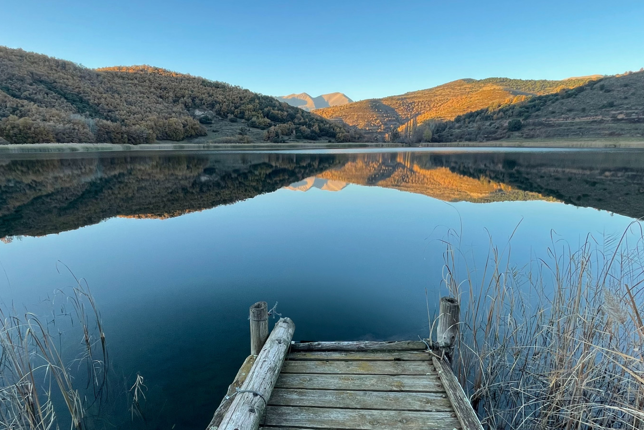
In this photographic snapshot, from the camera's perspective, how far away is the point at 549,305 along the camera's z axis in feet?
17.0

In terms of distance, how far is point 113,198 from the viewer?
13.8m

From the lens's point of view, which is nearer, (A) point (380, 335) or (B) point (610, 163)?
(A) point (380, 335)

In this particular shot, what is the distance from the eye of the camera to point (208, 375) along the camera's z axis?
3.86 meters

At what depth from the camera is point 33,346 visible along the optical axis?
403cm

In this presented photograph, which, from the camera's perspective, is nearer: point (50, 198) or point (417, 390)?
point (417, 390)

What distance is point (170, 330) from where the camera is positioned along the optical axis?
467 cm

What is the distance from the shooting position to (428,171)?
76.6ft

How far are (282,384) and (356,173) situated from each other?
2072 cm

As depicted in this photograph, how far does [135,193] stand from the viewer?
1479 centimetres

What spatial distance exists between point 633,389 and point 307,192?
1418cm

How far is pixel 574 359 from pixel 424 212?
8.47 m

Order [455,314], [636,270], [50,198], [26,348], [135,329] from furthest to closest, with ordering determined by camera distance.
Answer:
[50,198], [636,270], [135,329], [455,314], [26,348]

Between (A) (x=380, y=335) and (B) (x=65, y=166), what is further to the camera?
(B) (x=65, y=166)

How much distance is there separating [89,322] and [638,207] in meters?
15.7

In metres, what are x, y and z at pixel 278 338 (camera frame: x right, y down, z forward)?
(-0.49, 1.35, 3.50)

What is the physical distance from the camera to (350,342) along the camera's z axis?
3.68 meters

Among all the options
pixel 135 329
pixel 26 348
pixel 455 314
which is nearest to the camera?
pixel 26 348

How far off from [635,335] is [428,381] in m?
2.87

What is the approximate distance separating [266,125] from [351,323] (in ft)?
202

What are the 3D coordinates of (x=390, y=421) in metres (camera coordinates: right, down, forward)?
(0.54, 1.67, 2.60)

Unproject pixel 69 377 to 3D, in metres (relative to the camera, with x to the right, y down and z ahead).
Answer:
(-2.95, 1.90, 3.60)

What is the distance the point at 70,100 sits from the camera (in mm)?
47162
